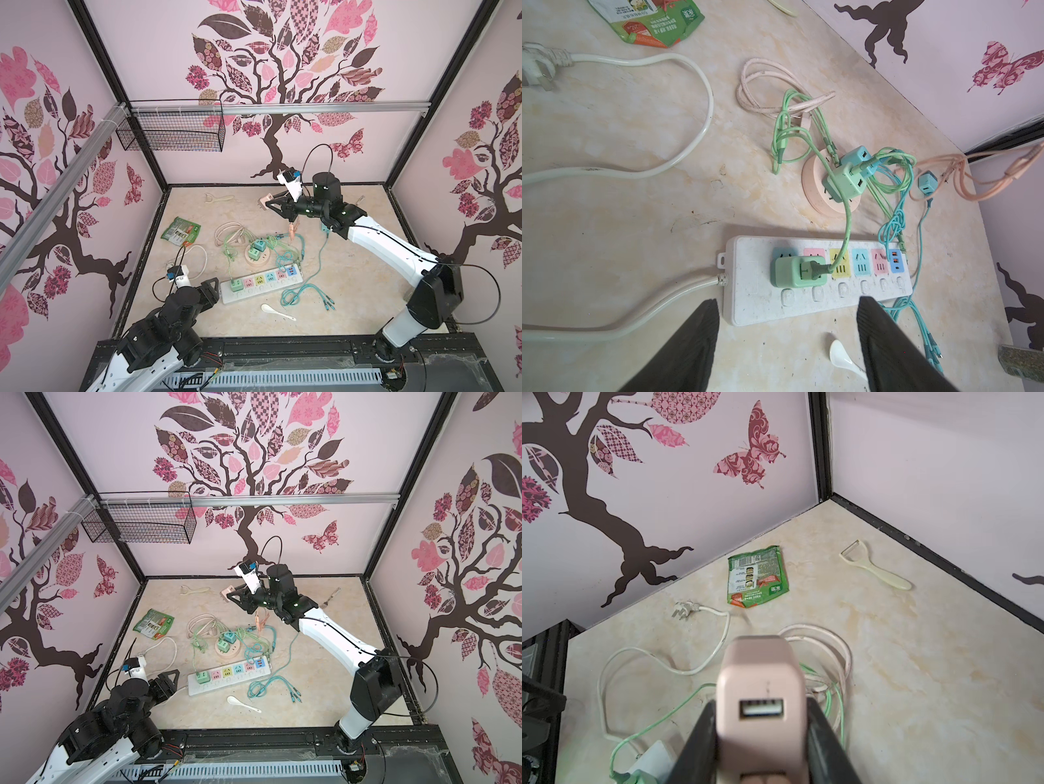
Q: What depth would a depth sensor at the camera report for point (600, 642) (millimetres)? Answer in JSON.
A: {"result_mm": 558}
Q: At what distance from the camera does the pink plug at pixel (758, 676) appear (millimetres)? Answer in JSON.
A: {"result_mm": 77}
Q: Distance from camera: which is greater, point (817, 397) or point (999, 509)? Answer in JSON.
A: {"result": "point (817, 397)"}
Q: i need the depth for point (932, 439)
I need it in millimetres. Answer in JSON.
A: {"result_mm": 464}
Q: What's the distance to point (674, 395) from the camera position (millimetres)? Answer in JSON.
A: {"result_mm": 479}
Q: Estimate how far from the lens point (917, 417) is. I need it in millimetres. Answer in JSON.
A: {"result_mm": 467}
